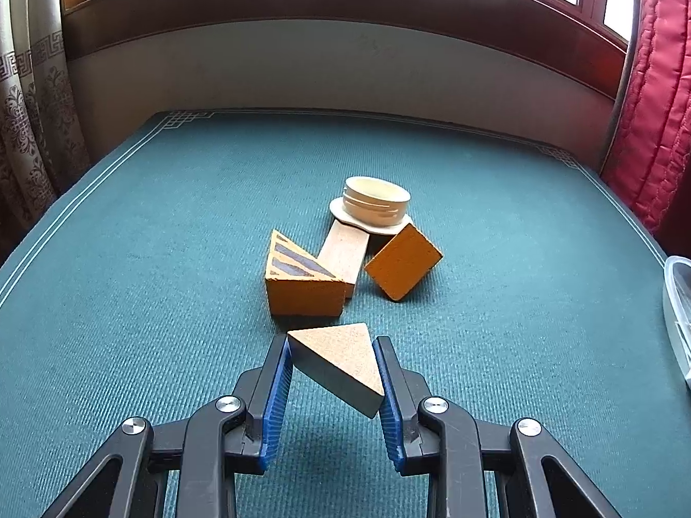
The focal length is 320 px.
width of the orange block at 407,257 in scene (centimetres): 4.1
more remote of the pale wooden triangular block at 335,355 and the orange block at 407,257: orange block
